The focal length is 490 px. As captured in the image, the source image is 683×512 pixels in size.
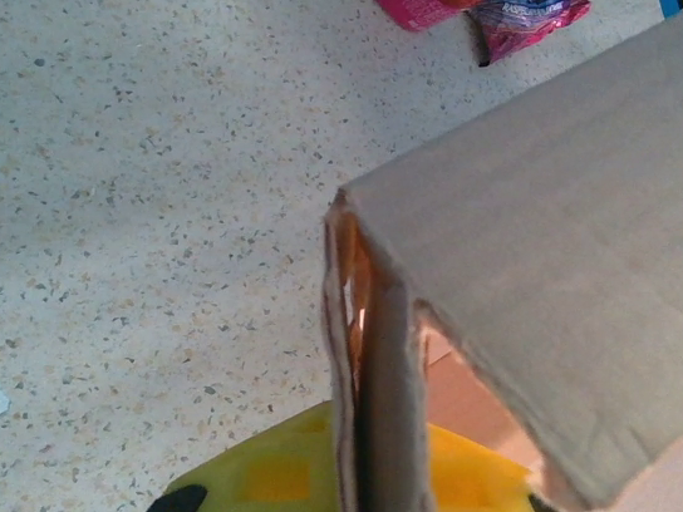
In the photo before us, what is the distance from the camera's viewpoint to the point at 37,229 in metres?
0.181

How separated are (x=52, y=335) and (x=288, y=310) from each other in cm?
9.5

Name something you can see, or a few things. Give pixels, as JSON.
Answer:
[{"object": "grey-brown panel", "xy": [574, 259]}]

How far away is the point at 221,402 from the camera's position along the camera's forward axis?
0.685ft

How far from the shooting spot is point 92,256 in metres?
0.189

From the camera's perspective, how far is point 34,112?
0.185 meters

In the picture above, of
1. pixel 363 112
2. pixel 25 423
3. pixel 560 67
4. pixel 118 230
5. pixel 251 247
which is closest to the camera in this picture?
pixel 25 423

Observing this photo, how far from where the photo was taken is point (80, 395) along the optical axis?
181mm

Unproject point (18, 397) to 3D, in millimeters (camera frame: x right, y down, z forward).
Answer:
(-112, 49, 171)

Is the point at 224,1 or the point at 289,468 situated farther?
the point at 224,1

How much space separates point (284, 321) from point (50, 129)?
122mm

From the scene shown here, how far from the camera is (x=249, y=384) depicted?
0.216m

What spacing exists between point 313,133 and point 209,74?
0.186 ft

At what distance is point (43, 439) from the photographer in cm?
17.4

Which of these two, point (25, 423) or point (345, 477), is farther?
point (25, 423)

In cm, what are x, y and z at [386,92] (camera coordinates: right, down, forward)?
(2.6, -9.4, 28.1)

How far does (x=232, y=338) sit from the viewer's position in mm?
215
